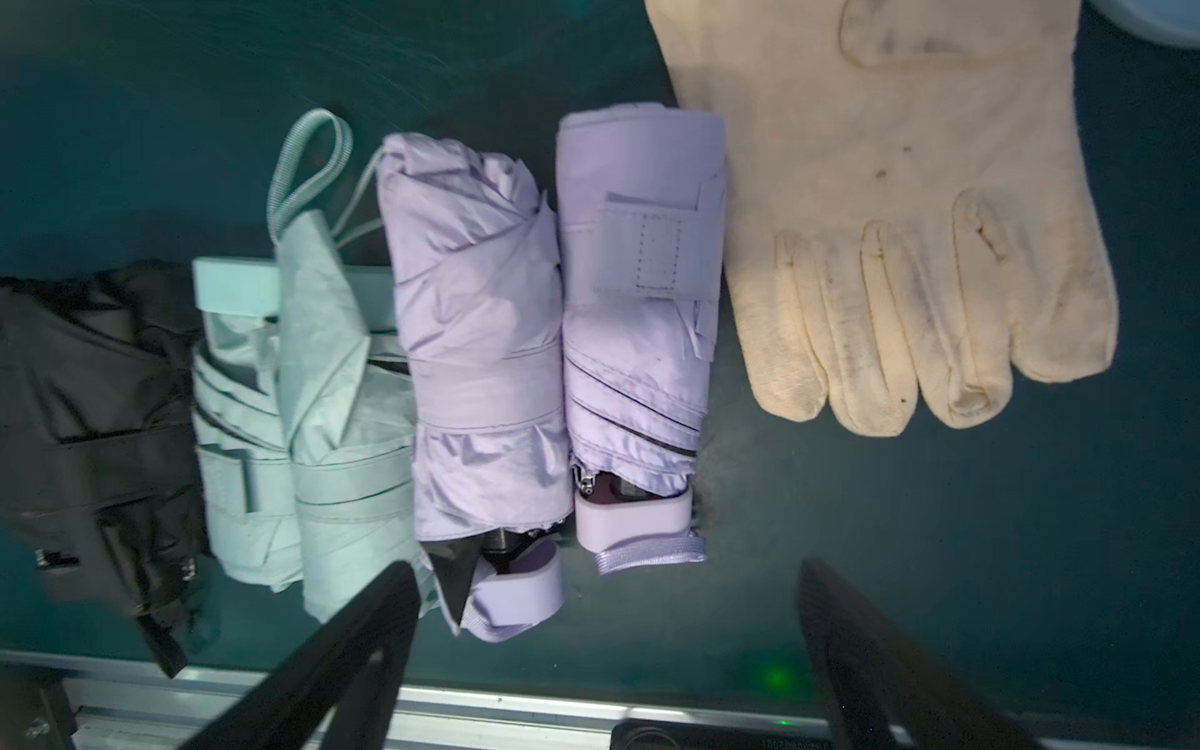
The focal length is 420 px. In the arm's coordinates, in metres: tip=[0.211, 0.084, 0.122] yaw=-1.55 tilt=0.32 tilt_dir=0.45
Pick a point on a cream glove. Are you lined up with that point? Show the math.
Cream glove: at (895, 228)
Where the gripper would land: (630, 449)
Error right in the image ≈ 0.109 m
Error up in the image ≈ 0.087 m
Image right, in the arm's axes = (cos(yaw), sin(yaw)) = (cos(-1.55), sin(-1.55)) = (0.021, -1.000)
Image up, in the arm's axes = (-sin(yaw), cos(yaw)) = (1.000, 0.021)
Move = error right * image right + error up * image up = 0.109 * (0.021, -1.000) + 0.087 * (1.000, 0.021) = (0.089, -0.107) m
Goal = tip + move = (0.211, 0.084) + (0.089, -0.107) = (0.300, -0.023) m
Distance to move = sqrt(0.089^2 + (-0.107)^2) = 0.139 m
Lined up (within 0.02 m)? 0.139 >= 0.02, so no
